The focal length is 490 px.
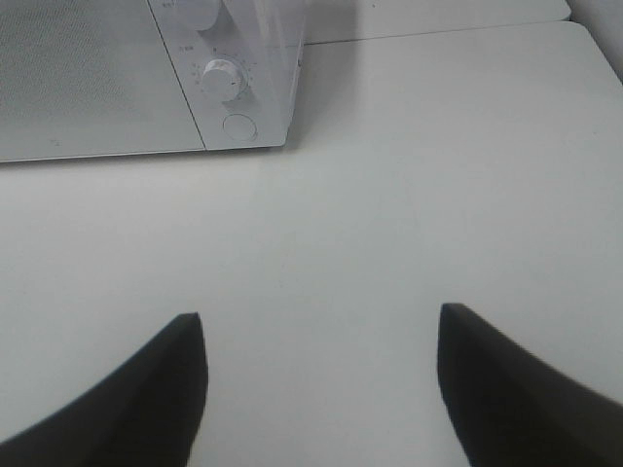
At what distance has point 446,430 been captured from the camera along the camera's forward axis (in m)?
0.248

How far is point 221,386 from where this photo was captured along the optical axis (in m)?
0.264
